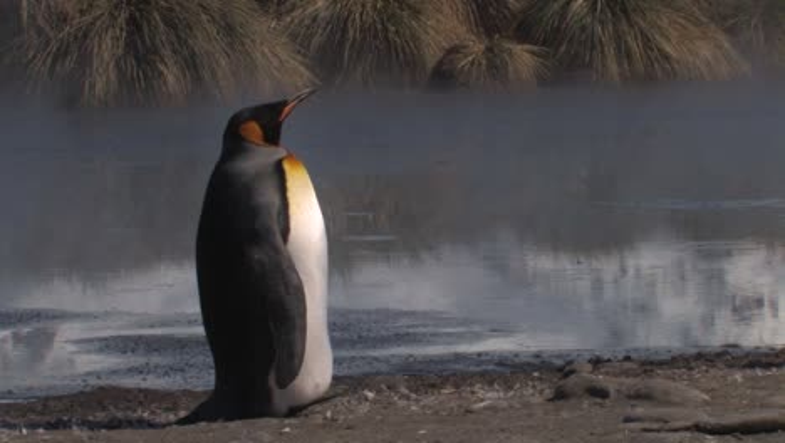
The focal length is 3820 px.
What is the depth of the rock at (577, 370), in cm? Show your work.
Endpoints: (562, 370), (593, 365)
Real span ≈ 9.4 cm
Span in pixels = √((593 − 562)² + (370 − 365)²) = 31 px
Depth = focal length × real span ÷ span in pixels = 3820 × 9.4 ÷ 31 = 1158.3 cm
